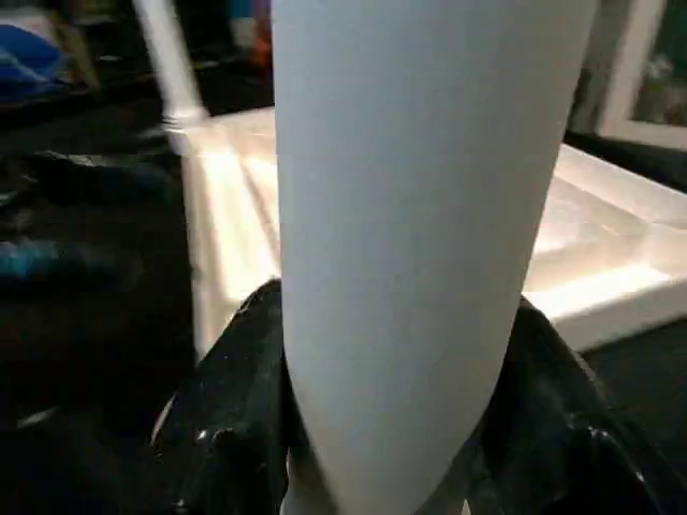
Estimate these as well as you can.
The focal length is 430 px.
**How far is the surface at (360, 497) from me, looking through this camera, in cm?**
Roughly 7.4cm

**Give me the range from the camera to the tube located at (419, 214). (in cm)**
Roughly 5.1cm

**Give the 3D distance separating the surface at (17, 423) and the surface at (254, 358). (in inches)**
Roughly 9.7in

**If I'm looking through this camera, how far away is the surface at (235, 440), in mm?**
Roughly 55mm

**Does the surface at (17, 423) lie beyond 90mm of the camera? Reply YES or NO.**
YES

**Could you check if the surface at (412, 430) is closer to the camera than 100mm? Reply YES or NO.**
YES

